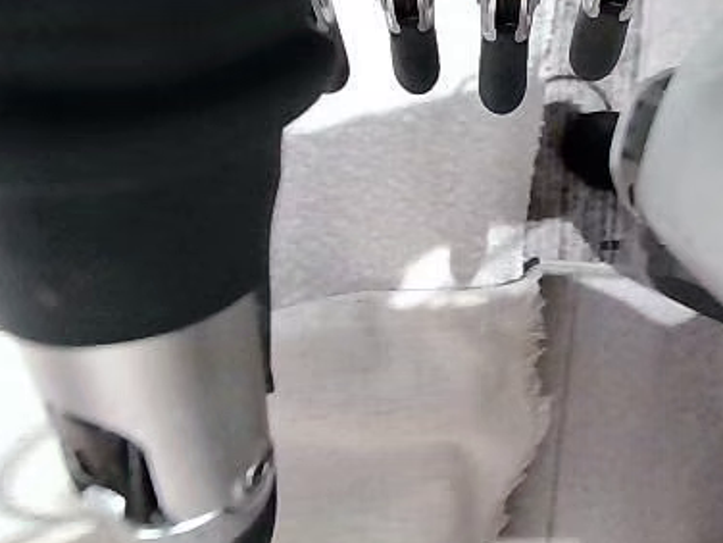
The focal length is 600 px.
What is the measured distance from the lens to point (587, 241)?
559 mm

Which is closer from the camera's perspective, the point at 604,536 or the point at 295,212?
the point at 295,212

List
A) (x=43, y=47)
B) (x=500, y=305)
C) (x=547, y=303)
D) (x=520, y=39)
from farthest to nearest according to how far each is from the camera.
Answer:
1. (x=547, y=303)
2. (x=500, y=305)
3. (x=520, y=39)
4. (x=43, y=47)

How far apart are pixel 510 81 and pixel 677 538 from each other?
1.899 feet

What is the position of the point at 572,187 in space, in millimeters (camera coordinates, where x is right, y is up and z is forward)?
(199, 79, 554)

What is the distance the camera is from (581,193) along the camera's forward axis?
0.553 meters

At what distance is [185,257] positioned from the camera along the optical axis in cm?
6.5

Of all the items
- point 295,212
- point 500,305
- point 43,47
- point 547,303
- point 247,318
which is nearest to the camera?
point 43,47

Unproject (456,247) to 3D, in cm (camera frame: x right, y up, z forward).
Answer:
(6.1, 1.5, 38.0)

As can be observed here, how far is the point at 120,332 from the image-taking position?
0.220 ft

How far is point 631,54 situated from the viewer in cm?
50.4

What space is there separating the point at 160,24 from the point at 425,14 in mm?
124

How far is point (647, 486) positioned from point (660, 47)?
412 millimetres

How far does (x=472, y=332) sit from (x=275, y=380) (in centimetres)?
13.1

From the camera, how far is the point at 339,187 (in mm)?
352

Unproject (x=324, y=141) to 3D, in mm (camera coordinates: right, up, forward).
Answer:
(-21, 74, 346)

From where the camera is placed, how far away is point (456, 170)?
1.201 ft

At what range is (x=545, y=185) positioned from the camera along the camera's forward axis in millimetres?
557

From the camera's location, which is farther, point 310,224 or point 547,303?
point 547,303

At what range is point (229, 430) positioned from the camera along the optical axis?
0.077 metres

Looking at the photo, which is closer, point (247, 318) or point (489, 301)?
point (247, 318)
